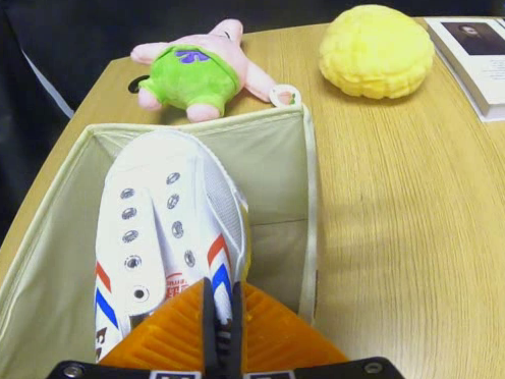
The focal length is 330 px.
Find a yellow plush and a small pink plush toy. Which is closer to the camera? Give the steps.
Yellow plush: pixel (375, 48), depth ≈ 36.2 cm
Small pink plush toy: pixel (203, 68), depth ≈ 41.9 cm
Compare the depths: 36.2 < 41.9
Closer: yellow plush
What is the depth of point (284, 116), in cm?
21.5
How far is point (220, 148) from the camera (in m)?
0.242
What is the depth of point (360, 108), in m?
0.429
